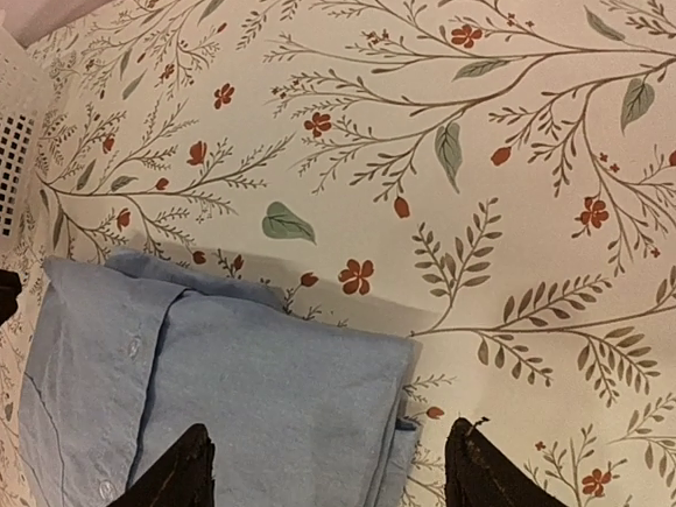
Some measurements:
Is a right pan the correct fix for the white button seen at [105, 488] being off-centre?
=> No.
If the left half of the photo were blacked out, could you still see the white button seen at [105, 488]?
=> No.
